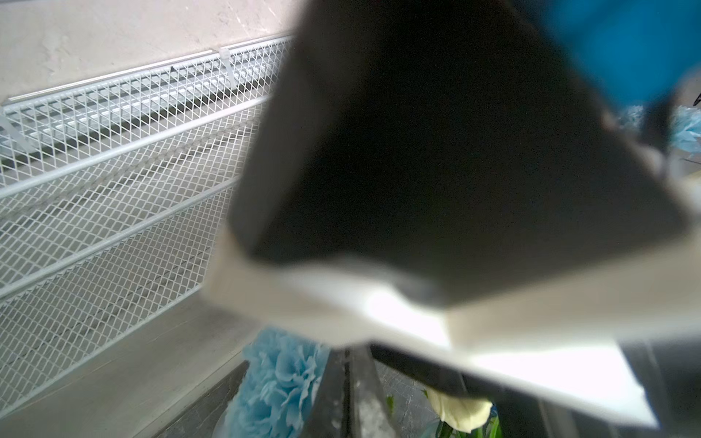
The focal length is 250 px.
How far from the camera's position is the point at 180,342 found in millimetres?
372

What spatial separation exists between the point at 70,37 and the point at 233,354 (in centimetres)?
45.7

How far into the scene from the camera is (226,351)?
440 mm

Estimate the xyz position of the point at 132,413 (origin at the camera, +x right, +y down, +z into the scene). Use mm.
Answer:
(-327, 288, 369)

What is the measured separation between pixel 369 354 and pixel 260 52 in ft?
0.972

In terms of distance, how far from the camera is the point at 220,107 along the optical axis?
268 mm

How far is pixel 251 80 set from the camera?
274mm

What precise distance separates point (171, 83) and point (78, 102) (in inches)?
2.68

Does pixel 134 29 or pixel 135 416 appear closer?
pixel 134 29

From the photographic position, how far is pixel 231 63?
25.4 centimetres

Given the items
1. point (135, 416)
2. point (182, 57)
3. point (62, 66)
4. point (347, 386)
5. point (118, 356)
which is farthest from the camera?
point (135, 416)

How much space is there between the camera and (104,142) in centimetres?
21.7

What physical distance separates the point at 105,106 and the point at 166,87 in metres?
0.049

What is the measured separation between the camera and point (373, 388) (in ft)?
0.217

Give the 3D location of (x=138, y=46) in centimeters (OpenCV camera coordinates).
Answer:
(-18.7, -13.4, 21.6)

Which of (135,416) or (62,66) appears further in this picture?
(135,416)

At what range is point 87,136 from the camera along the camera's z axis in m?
0.208
